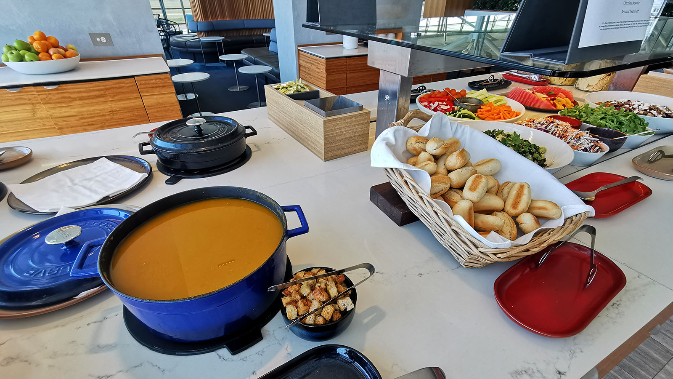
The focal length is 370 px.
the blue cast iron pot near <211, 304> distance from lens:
485 mm
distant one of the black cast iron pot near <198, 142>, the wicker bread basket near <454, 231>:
the black cast iron pot
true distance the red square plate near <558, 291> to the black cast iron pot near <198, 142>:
806 mm
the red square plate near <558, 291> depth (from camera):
630 mm
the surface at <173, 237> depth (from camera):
585 mm
